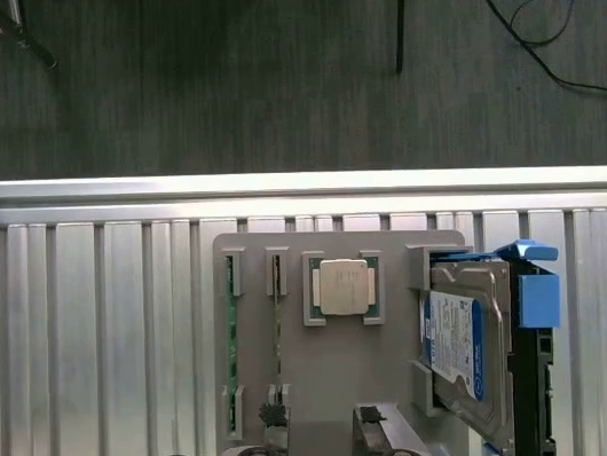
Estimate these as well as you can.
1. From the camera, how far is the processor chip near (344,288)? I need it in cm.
35.5 cm.
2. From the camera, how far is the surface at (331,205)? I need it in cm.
38.3 cm.
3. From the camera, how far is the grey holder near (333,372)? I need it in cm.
36.2 cm.
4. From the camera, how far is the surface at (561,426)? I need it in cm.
37.5 cm.
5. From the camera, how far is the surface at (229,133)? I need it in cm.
124.2 cm.
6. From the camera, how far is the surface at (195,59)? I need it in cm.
125.7 cm.
